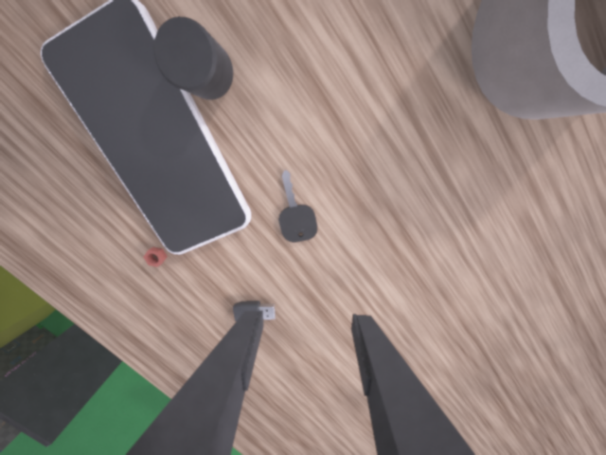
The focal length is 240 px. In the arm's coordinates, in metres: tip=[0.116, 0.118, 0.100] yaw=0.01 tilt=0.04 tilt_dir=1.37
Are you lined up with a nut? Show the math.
Nut: pixel (152, 260)
Going straight down, the gripper lands at: (308, 263)
Offset right in the image: about -0.120 m
Offset up in the image: about 0.000 m
Image right, in the arm's axes = (cos(yaw), sin(yaw)) = (cos(0.01), sin(0.01)) = (1.000, 0.010)
Image up, in the arm's axes = (-sin(yaw), cos(yaw)) = (-0.010, 1.000)
Move = offset right * image right + offset up * image up = -0.120 * (1.000, 0.010) + 0.000 * (-0.010, 1.000) = (-0.120, -0.001) m
New position = tip + move = (0.116, 0.118) + (-0.120, -0.001) = (-0.004, 0.117) m
Length of the move = sqrt((-0.120)^2 + (-0.001)^2) = 0.120 m
Lined up (within 0.02 m)? 0.120 >= 0.02, so no
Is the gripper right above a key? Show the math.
Key: pixel (296, 216)
Going straight down, the gripper lands at: (308, 263)
Offset right in the image: about -0.009 m
Offset up in the image: about 0.038 m
Image right, in the arm's axes = (cos(yaw), sin(yaw)) = (cos(0.01), sin(0.01)) = (1.000, 0.010)
Image up, in the arm's axes = (-sin(yaw), cos(yaw)) = (-0.010, 1.000)
Move = offset right * image right + offset up * image up = -0.009 * (1.000, 0.010) + 0.038 * (-0.010, 1.000) = (-0.009, 0.038) m
New position = tip + move = (0.116, 0.118) + (-0.009, 0.038) = (0.107, 0.156) m
Length of the move = sqrt((-0.009)^2 + 0.038^2) = 0.039 m
Lined up (within 0.02 m)? 0.039 >= 0.02, so no
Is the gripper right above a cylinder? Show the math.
Cylinder: pixel (192, 59)
Going straight down, the gripper lands at: (308, 263)
Offset right in the image: about -0.059 m
Offset up in the image: about 0.126 m
Image right, in the arm's axes = (cos(yaw), sin(yaw)) = (cos(0.01), sin(0.01)) = (1.000, 0.010)
Image up, in the arm's axes = (-sin(yaw), cos(yaw)) = (-0.010, 1.000)
Move = offset right * image right + offset up * image up = -0.059 * (1.000, 0.010) + 0.126 * (-0.010, 1.000) = (-0.060, 0.125) m
New position = tip + move = (0.116, 0.118) + (-0.060, 0.125) = (0.056, 0.243) m
Length of the move = sqrt((-0.060)^2 + 0.125^2) = 0.139 m
Lined up (within 0.02 m)? 0.139 >= 0.02, so no
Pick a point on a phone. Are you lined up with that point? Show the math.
Phone: pixel (146, 126)
Going straight down, the gripper lands at: (308, 263)
Offset right in the image: about -0.103 m
Offset up in the image: about 0.096 m
Image right, in the arm's axes = (cos(yaw), sin(yaw)) = (cos(0.01), sin(0.01)) = (1.000, 0.010)
Image up, in the arm's axes = (-sin(yaw), cos(yaw)) = (-0.010, 1.000)
Move = offset right * image right + offset up * image up = -0.103 * (1.000, 0.010) + 0.096 * (-0.010, 1.000) = (-0.104, 0.095) m
New position = tip + move = (0.116, 0.118) + (-0.104, 0.095) = (0.012, 0.213) m
Length of the move = sqrt((-0.104)^2 + 0.095^2) = 0.141 m
Lined up (within 0.02 m)? 0.141 >= 0.02, so no
